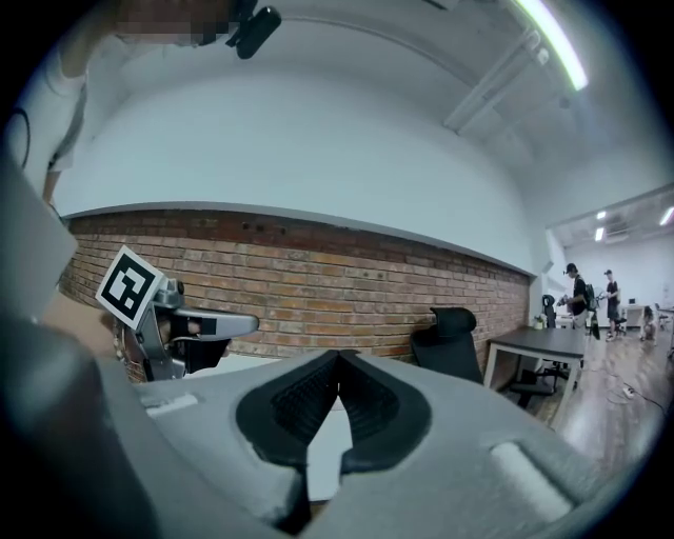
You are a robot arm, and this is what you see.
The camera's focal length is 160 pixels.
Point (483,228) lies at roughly 98.4 centimeters from the camera.
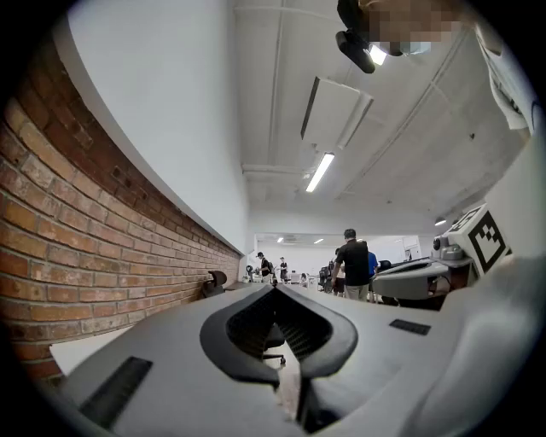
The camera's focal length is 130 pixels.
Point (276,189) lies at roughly 347.6 centimeters from the camera.
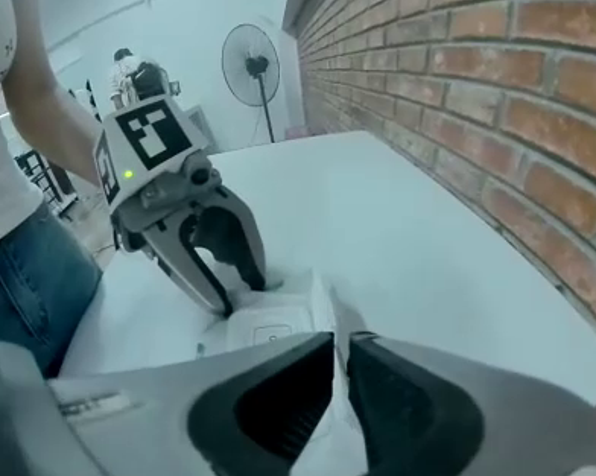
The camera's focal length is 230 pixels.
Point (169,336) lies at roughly 23.9 centimeters from the camera.
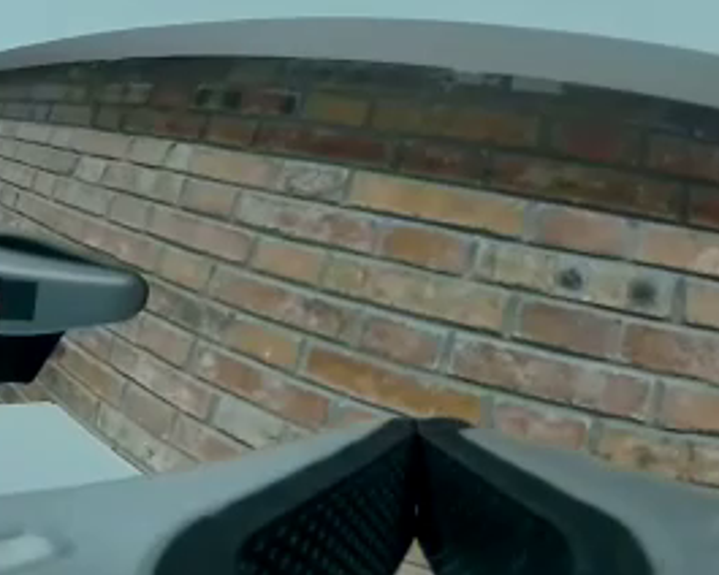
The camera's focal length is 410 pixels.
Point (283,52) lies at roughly 55.3 centimeters from the camera.
